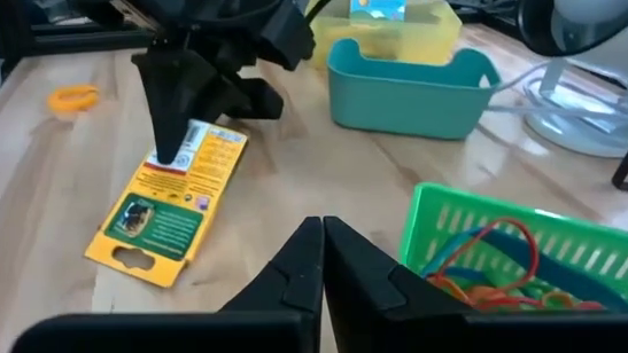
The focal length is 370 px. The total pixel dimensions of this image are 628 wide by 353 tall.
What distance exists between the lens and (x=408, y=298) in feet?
0.206

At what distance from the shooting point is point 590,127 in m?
0.372

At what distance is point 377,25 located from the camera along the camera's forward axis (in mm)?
453

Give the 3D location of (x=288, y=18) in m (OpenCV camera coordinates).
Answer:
(-0.018, -0.110, 0.258)

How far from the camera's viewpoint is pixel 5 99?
1.255 feet

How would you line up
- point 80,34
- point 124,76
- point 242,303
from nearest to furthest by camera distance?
point 242,303 < point 124,76 < point 80,34

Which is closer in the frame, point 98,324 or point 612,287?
point 98,324

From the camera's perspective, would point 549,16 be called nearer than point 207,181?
No

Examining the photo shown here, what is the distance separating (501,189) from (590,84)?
278 millimetres

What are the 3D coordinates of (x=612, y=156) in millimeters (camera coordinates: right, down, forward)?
(273, -18, 354)

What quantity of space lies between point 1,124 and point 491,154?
0.470m

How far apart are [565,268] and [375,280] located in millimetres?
189

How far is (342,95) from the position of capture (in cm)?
34.5

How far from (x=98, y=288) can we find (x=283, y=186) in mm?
146

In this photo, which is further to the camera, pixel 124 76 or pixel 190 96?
pixel 124 76

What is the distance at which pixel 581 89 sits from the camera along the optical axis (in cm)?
45.3

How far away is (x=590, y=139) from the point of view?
1.171ft

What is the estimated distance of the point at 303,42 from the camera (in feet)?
0.915

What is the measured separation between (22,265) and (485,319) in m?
0.278

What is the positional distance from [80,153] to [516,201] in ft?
1.206

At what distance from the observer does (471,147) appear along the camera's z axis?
0.357 m

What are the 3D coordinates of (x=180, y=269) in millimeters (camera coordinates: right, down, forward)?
(-82, 57, 225)

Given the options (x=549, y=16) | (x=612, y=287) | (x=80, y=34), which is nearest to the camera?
(x=612, y=287)
